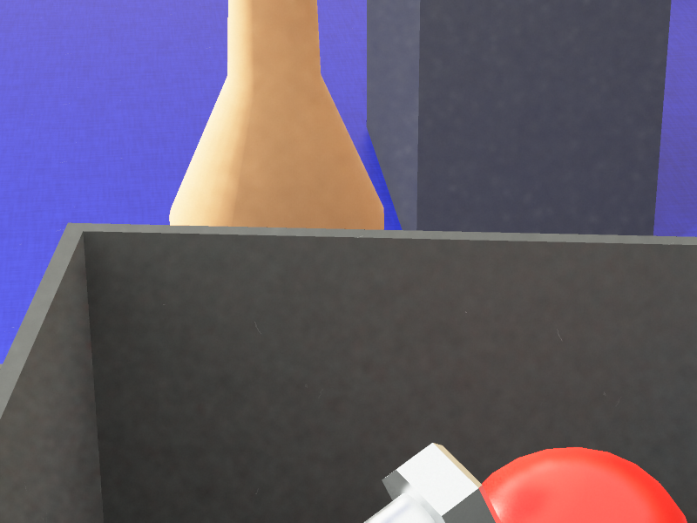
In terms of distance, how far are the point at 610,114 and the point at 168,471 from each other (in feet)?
6.203

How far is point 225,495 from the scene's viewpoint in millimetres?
602

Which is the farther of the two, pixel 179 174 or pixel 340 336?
pixel 179 174

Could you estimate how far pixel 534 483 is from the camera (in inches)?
19.14

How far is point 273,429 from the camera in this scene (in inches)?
23.24

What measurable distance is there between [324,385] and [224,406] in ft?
0.108

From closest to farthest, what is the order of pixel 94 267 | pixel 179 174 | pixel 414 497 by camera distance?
pixel 414 497 < pixel 94 267 < pixel 179 174

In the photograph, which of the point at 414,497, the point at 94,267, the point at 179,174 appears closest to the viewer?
the point at 414,497

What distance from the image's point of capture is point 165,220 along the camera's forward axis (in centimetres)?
264.7

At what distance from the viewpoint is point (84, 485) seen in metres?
0.575

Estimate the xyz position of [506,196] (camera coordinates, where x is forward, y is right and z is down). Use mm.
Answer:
(2463, 210, -86)

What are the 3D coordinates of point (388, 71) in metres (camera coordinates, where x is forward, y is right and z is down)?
(2.665, 0.057, -0.273)

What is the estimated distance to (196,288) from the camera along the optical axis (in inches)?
22.43

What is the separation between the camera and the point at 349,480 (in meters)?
0.597

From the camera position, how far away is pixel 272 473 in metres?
0.598

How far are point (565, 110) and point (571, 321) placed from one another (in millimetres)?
1876

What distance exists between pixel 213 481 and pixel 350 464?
45 millimetres

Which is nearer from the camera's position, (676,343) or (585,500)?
(585,500)

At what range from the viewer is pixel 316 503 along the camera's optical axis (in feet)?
1.974

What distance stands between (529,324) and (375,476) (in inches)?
2.88

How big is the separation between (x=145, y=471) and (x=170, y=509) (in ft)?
0.053

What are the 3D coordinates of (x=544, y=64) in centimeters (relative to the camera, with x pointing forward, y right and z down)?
(238.7, 25.1, -25.4)
